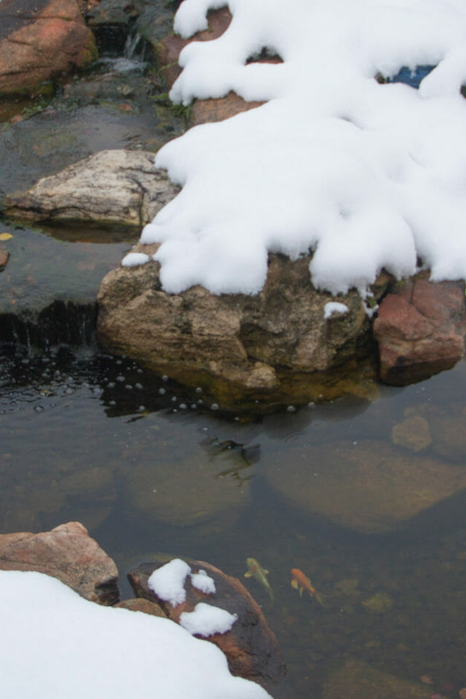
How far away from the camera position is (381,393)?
398 cm

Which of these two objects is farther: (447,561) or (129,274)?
(129,274)

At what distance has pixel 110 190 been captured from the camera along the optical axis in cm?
468

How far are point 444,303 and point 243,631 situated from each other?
1.89 metres

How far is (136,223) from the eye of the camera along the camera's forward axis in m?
4.59

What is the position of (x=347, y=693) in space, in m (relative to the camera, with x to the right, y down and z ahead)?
(0.34, 1.01, 2.85)

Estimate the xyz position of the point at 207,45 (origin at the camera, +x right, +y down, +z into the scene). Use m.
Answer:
(-0.15, -1.80, 5.36)

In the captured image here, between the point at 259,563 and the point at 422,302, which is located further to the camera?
the point at 422,302

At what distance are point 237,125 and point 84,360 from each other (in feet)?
4.89

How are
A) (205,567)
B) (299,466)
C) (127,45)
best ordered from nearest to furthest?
1. (205,567)
2. (299,466)
3. (127,45)

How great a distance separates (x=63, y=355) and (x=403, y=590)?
5.91 ft

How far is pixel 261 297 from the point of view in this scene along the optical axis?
3987mm

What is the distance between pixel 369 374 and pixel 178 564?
4.73 feet

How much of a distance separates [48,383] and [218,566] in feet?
3.97

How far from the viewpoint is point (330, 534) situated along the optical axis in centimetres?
338

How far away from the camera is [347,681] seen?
289 centimetres

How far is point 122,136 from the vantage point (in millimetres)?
5269

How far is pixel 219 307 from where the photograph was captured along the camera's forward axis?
3.98 metres

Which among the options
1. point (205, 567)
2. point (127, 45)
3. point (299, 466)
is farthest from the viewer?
point (127, 45)

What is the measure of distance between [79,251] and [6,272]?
0.38 m

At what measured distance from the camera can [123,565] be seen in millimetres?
3216

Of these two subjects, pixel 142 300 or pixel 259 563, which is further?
pixel 142 300

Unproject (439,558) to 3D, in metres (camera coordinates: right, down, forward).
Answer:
(0.71, 0.71, 3.28)
